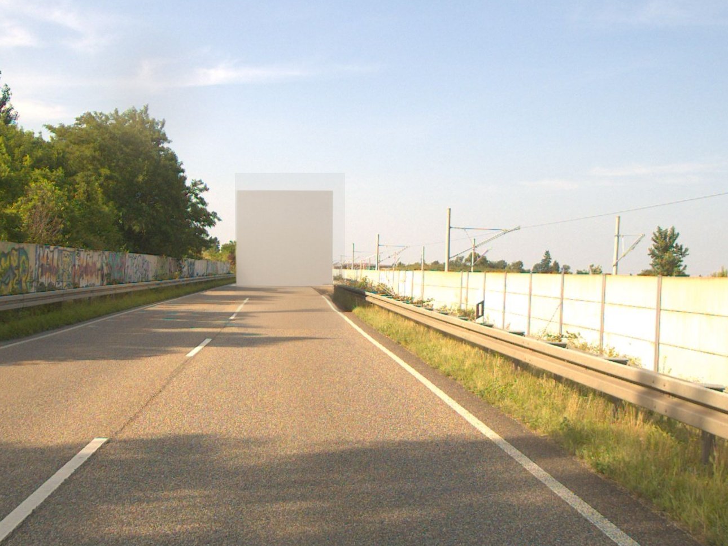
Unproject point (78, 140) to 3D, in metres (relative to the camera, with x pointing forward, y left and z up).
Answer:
(56.60, 18.07, 7.95)

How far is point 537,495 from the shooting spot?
6.34 m

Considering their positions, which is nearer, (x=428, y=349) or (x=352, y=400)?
(x=352, y=400)

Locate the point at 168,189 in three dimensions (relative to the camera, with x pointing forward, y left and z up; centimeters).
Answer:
(6208, 1348, 545)

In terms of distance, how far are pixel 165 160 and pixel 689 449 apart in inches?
2502

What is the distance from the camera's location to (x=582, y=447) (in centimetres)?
793

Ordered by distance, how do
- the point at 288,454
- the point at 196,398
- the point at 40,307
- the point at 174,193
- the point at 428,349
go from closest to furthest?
1. the point at 288,454
2. the point at 196,398
3. the point at 428,349
4. the point at 40,307
5. the point at 174,193

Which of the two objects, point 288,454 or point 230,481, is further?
point 288,454

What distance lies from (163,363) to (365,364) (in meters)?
3.25

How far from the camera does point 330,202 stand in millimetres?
31997

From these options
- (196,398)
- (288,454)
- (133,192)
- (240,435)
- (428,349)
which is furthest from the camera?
(133,192)

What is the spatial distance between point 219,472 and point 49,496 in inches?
53.0

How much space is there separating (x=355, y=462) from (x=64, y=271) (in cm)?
3022

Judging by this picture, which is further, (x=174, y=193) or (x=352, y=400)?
(x=174, y=193)

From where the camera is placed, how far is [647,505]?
20.7 ft

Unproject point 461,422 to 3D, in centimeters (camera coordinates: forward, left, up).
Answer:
(946, -99, -146)

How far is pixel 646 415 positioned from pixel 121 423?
498 cm

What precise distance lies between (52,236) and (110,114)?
28.2m

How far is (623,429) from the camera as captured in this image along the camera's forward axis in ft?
27.8

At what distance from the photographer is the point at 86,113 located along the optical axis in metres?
59.6

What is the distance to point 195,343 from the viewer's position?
18367 mm

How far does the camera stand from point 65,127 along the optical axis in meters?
56.7

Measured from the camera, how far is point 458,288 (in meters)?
61.5
